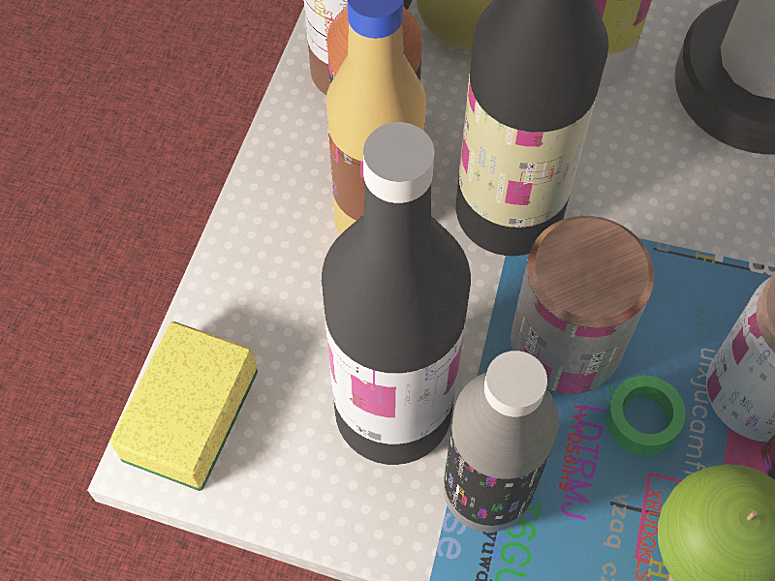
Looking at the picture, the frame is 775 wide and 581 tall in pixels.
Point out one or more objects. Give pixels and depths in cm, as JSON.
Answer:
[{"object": "can", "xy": [581, 300], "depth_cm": 67.7}, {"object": "sponge", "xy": [185, 406], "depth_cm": 72.8}]

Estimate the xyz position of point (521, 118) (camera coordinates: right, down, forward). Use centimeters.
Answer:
(7.6, -9.8, 67.1)

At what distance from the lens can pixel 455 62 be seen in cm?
89.2

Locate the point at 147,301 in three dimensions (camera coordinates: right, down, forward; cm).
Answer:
(-34.6, 1.6, 170.4)

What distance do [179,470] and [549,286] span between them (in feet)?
0.81

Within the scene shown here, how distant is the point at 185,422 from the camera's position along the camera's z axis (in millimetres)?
724

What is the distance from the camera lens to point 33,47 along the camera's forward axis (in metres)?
1.91

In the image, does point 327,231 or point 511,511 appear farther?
point 327,231

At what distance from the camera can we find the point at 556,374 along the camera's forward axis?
741 millimetres

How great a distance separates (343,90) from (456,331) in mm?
167

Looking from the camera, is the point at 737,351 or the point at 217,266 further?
the point at 217,266

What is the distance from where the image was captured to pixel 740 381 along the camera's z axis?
2.317 feet

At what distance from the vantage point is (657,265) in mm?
812

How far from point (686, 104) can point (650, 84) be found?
0.112 ft

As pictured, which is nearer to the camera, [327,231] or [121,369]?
[327,231]

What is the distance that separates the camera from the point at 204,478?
2.413ft

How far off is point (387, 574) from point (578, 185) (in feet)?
1.01

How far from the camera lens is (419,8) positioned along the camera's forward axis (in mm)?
868
